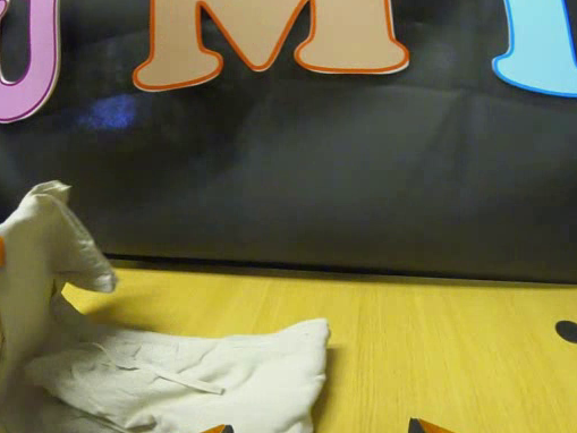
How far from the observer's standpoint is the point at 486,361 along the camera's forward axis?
362 mm

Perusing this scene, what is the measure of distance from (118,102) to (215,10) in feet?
0.66

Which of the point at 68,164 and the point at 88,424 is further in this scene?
the point at 68,164

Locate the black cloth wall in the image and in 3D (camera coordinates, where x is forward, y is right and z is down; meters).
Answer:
(325, 189), at (0.499, 0.050, -0.042)

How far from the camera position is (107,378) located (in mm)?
306

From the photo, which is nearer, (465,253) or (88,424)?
(88,424)

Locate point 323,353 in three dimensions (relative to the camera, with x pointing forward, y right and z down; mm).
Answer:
(342, 35, 155)

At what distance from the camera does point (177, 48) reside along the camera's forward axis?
17.13 inches

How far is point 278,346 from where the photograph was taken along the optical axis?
0.37 m

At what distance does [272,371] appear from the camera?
336 millimetres

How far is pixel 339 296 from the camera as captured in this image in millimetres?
524

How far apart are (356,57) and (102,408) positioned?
1.730 ft

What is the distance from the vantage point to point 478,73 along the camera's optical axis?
0.41 meters

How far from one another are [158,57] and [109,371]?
1.478 feet

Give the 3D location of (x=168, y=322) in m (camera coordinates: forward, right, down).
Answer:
(0.475, -0.172, 0.162)

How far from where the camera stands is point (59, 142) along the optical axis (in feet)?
1.67

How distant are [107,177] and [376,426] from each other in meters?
0.54

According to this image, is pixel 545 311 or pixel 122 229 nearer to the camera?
pixel 545 311

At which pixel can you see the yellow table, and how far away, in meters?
[451, 362], 0.369 meters
